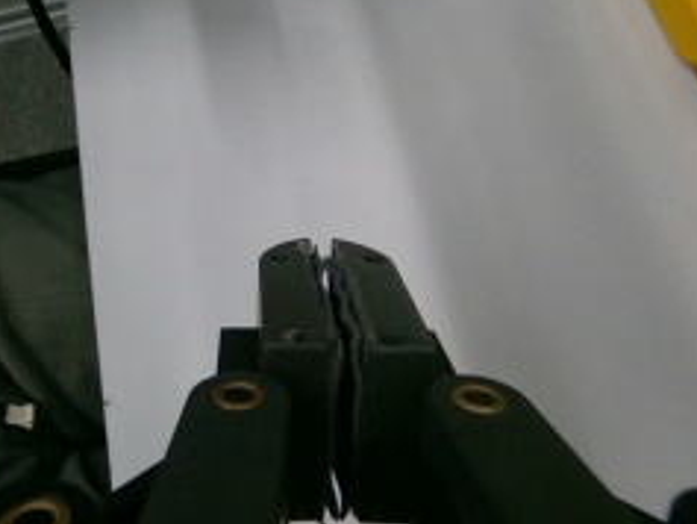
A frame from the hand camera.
From the lens, the spot at 195,95 is about 12.0 in away.
In camera coordinates, the spot at 383,189 has a depth of 11.1 in.
The spot at 27,136 lies at roughly 42.2 in from the camera.
The spot at 195,95 and the spot at 27,136 are 36.4 in apart.
In the real scene, the spot at 233,390 and the spot at 336,378 are separated by 0.5 in, point to point.
